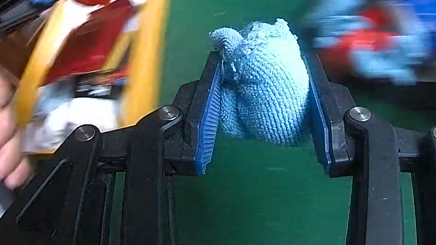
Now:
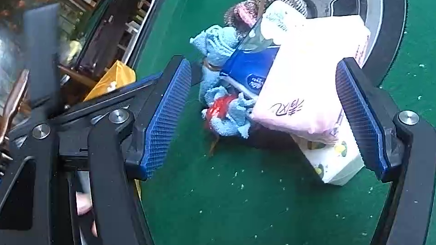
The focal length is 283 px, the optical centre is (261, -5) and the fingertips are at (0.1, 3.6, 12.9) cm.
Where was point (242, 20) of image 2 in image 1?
out of view
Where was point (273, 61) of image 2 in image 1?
out of view
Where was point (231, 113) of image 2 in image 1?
[393, 50]
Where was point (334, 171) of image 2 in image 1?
out of view
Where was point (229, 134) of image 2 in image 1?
[375, 76]
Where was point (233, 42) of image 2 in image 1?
out of view
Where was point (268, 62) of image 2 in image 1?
out of view
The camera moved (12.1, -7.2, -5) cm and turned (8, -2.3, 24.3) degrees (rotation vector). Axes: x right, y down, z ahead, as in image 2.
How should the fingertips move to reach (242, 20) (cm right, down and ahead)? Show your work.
Match in image 1: out of view, so can't triangulate
Depth by eye ~ 25.7 cm
Right of the camera = (x - centre x) * depth / focal length = (242 - 261) * 25.7 / 283 = -1.7 cm
Down from the camera = (y - centre y) * depth / focal length = (20 - (-5)) * 25.7 / 283 = 2.3 cm
Offset = (right, down, depth) - fingertips = (-1.7, 2.3, 25.7) - (0.1, 3.6, 12.9) = (-1.8, -1.3, 12.8) cm
Would closing now pinch that exact spot? no
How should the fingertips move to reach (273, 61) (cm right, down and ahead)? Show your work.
Match in image 1: out of view, so can't triangulate
Depth by eye ~ 18.5 cm
Right of the camera = (x - centre x) * depth / focal length = (273 - 261) * 18.5 / 283 = 0.8 cm
Down from the camera = (y - centre y) * depth / focal length = (61 - (-5)) * 18.5 / 283 = 4.3 cm
Offset = (right, down, depth) - fingertips = (0.8, 4.3, 18.5) - (0.1, 3.6, 12.9) = (0.7, 0.7, 5.6) cm
Would closing now pinch that exact spot? no
